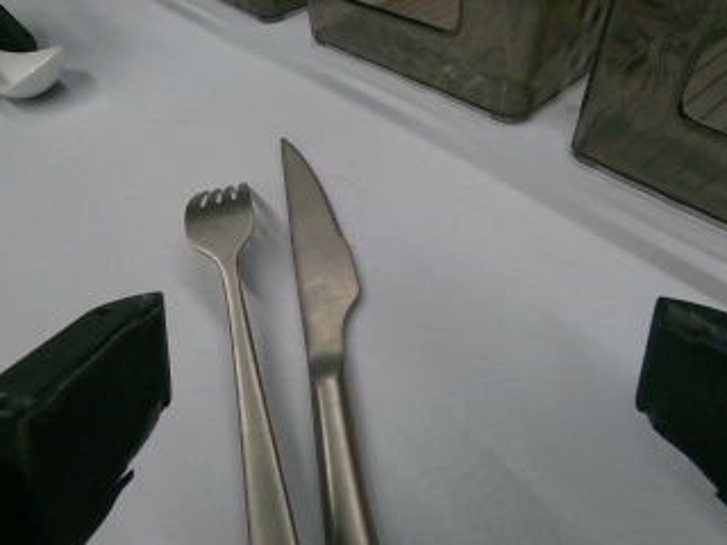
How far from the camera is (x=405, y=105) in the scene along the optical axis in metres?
0.24

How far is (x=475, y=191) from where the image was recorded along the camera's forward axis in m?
0.20

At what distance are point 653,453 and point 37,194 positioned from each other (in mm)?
255

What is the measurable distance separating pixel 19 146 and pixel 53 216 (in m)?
0.07

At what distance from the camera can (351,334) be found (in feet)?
0.52

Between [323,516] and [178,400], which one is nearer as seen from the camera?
[323,516]

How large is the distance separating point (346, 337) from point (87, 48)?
0.954ft

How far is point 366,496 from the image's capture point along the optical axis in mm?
125

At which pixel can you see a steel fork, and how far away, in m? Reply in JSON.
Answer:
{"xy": [221, 239], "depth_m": 0.173}

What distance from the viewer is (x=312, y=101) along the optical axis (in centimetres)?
24.9

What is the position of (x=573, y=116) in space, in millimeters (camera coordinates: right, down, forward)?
(93, -69, 221)

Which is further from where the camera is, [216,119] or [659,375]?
[216,119]

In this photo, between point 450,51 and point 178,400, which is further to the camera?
point 450,51

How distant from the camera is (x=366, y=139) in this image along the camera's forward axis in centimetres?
22.3

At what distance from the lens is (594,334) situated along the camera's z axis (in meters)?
0.15

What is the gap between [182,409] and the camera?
0.14m

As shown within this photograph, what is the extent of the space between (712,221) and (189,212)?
7.38 inches

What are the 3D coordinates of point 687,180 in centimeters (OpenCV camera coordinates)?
(11.4, -3.2, 17.6)
